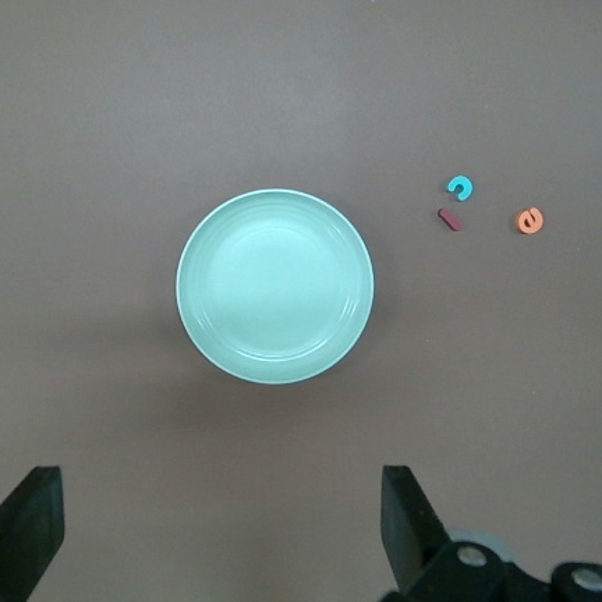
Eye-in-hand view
[request] Estimate the pale mint-green plate at (x=273, y=275)'s real width, not how big it looks in the image. Round it. Reply in plain English.
[reply] Looks like 20 centimetres.
[request] What's the depth to the pale mint-green plate at (x=273, y=275)? Round it. Reply in plain English.
[reply] Close to 56 centimetres.
